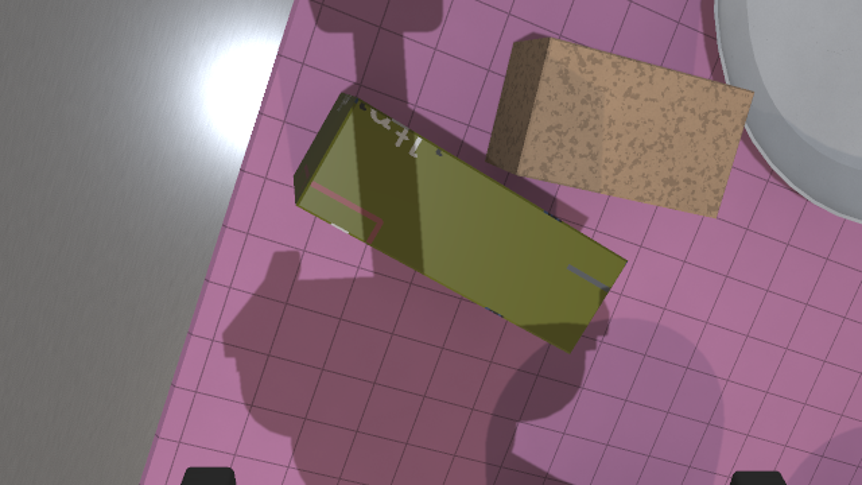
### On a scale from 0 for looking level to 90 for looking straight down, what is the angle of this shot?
73 deg

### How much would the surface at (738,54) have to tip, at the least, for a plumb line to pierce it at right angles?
29 deg

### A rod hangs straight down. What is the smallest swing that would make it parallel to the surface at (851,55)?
90 deg

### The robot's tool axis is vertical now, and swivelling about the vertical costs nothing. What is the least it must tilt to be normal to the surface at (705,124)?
0 deg

